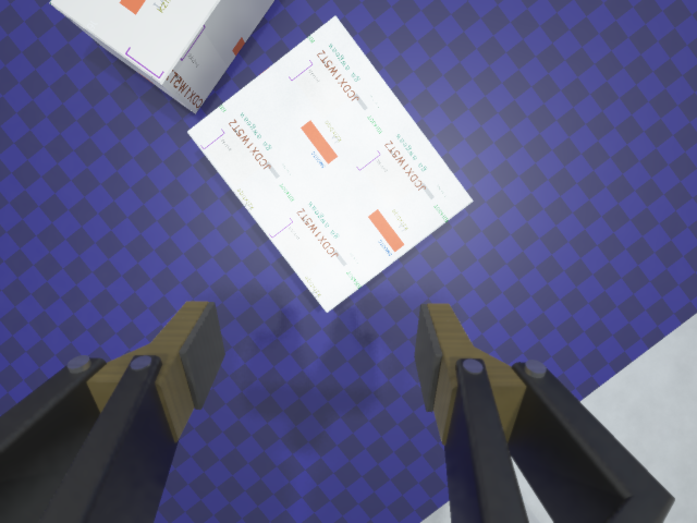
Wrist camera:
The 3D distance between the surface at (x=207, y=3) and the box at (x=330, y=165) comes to 3.8 inches.
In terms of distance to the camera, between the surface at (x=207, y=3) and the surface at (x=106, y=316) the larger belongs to the surface at (x=106, y=316).
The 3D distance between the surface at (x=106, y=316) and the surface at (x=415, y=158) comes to 8.2 inches.
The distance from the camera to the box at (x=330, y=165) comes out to 7.6 inches.
